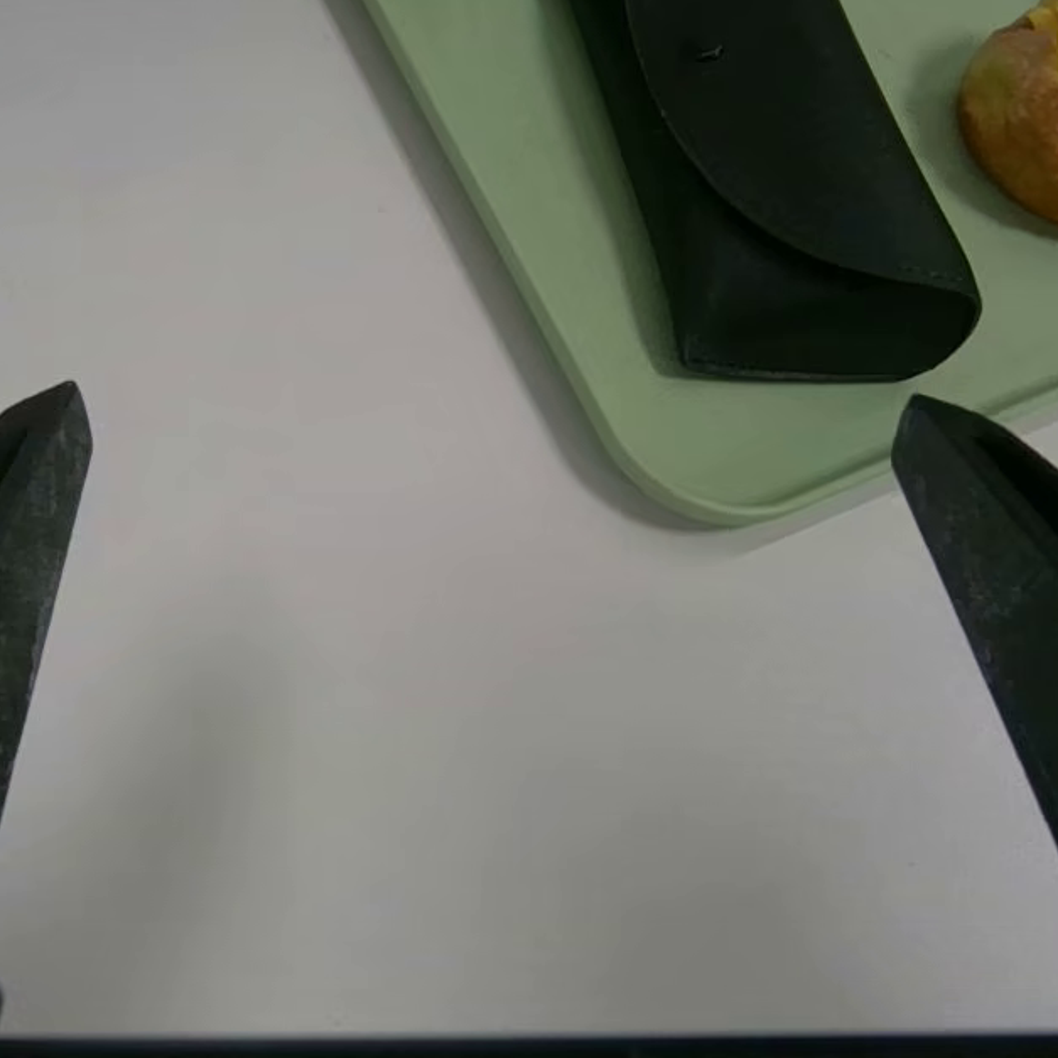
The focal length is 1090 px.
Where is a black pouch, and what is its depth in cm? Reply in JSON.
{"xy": [814, 267], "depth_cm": 26.1}
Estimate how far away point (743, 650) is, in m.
0.253
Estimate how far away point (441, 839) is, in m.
0.225
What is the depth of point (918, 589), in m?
0.267
